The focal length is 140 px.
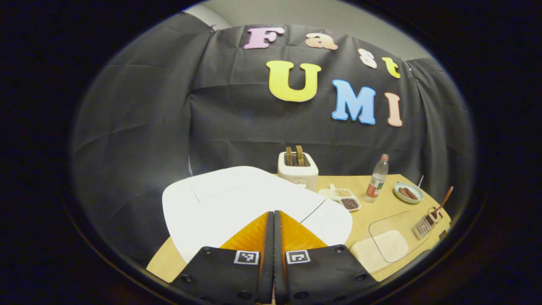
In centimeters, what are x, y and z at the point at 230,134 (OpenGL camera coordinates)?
(-25.3, 13.6, -77.9)

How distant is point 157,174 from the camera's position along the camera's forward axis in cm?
55.4

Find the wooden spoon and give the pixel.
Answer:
(443, 203)

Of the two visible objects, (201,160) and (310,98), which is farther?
(201,160)

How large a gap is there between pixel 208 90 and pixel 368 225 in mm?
1128

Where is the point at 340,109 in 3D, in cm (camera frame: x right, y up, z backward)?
(41.4, 30.4, -70.9)

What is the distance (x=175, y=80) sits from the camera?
1.817ft

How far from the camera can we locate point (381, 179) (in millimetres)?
402

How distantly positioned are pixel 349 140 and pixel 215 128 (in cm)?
84.2

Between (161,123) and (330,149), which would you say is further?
(330,149)

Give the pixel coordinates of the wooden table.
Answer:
[381, 210]

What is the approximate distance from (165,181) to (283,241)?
0.84 meters

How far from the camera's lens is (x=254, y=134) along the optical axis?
777mm

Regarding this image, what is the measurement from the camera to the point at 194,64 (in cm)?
64.1

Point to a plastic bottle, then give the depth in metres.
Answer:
[377,177], 0.412 metres

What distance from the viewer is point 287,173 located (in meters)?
0.42

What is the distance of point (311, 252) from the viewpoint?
0.209ft

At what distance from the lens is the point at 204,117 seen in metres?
0.76

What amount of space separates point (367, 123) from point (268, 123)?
0.65m

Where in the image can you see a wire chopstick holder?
(427, 223)

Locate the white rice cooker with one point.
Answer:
(220, 203)

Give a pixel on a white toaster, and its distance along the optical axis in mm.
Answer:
(298, 168), 435 mm
